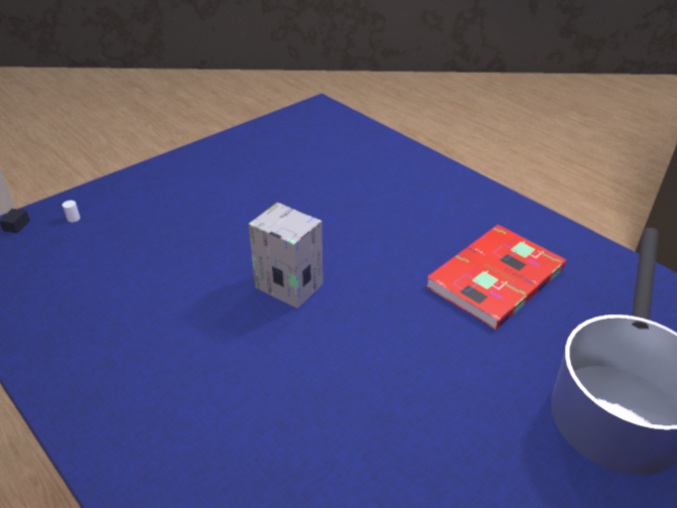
Seen from the camera, the box located at (287,254) lies at a depth of 88 cm.
Straight-line distance, the block located at (14,221) to the box located at (287,254): 50 cm.
The depth of the block located at (14,221) is 106 cm.
The pot located at (633,385) sits 82 cm from the camera.
Measured from the camera, the farther of pixel (15,216) and pixel (368,359) is pixel (15,216).
The direct distance between pixel (231,224) and the pot located at (633,385) works out to 68 cm.
Of the two, pixel (357,147) and the book located at (496,275), the farther is pixel (357,147).
